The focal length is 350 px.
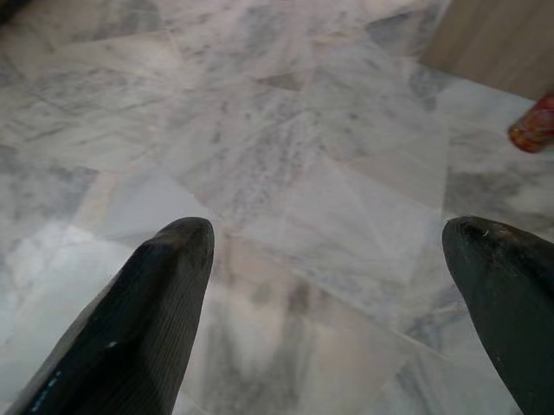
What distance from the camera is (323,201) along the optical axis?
86.5 cm

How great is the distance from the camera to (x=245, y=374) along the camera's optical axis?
2.253 ft

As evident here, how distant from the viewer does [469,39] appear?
969 millimetres

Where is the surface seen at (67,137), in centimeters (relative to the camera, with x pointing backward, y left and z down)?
(-89.4, 53.2, -17.5)

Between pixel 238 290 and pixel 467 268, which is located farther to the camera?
pixel 238 290

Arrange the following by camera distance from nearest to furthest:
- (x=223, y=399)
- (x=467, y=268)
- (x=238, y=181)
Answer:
1. (x=467, y=268)
2. (x=223, y=399)
3. (x=238, y=181)

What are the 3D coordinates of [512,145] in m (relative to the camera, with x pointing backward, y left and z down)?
(-0.975, -0.664, -0.167)

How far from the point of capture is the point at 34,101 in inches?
36.59

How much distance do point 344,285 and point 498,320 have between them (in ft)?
2.395

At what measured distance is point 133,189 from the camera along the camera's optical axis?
844 mm

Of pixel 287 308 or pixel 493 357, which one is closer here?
pixel 493 357

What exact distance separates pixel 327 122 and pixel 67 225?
0.700 meters

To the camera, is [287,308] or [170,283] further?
[287,308]

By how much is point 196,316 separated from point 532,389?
7.3 centimetres

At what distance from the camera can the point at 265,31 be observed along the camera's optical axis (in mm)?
1108

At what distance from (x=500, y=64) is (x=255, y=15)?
2.484ft

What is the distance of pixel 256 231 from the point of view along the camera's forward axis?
32.15 inches

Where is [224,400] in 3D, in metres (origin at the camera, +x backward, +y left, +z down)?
(-0.667, 0.097, 0.375)

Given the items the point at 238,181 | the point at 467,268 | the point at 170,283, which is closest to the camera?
the point at 170,283

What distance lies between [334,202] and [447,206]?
291 millimetres

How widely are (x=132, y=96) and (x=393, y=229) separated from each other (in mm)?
777

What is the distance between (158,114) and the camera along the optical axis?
938 millimetres

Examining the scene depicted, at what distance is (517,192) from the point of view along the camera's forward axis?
91.6 cm
